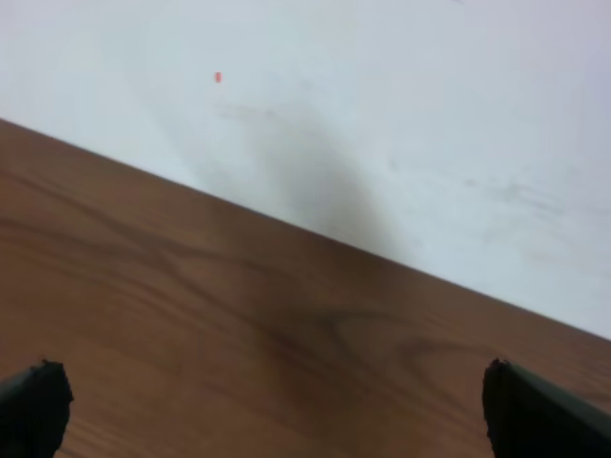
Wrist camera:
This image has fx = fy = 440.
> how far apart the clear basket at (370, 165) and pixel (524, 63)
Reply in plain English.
I can't answer that: there isn't a clear basket in the photo.
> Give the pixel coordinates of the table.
(173, 311)
